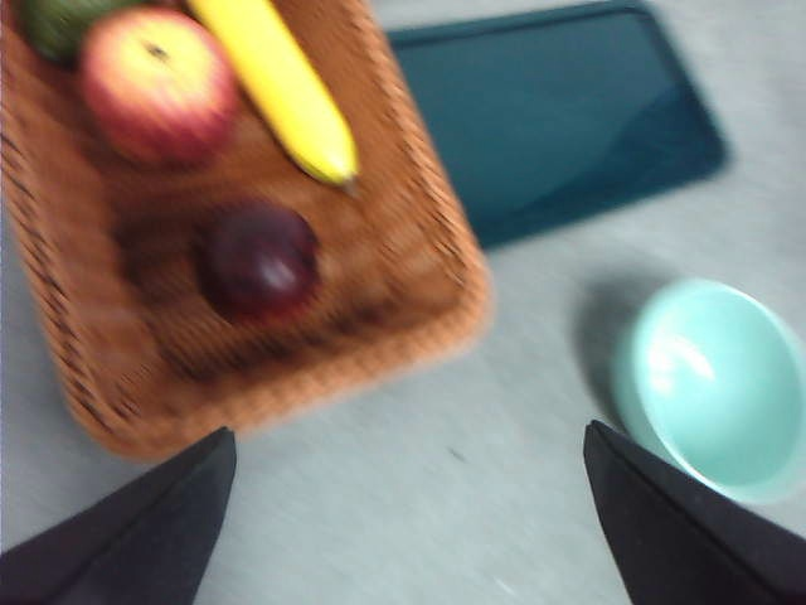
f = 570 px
Ignore everything else; how wide is the plum in millimetres? A rough figure will do.
About 57mm.

In this picture, how far from the camera is the brown wicker basket in millimetres? A rough figure will do.
298mm from the camera.

how far between the brown wicker basket seen at (441, 303) and the plum seen at (261, 261)
In millimetres, please. A rough figure will do.
About 94mm, straight-line.

Which is the far one, the yellow banana or the plum?
The yellow banana is the more distant one.

